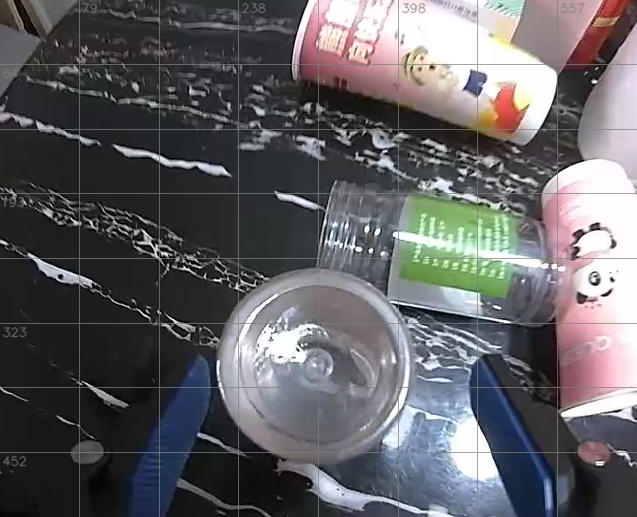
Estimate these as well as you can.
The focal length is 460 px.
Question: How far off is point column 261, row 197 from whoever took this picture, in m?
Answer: 0.289 m.

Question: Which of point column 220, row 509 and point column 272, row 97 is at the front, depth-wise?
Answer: Point column 220, row 509.

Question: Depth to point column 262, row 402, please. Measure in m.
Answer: 0.128 m.

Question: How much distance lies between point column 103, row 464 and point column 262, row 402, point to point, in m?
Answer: 0.057 m.

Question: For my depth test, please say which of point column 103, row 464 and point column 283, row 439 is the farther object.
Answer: Point column 283, row 439.

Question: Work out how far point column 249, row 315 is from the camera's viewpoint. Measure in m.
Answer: 0.137 m.

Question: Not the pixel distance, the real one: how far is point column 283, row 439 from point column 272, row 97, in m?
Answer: 0.257 m.

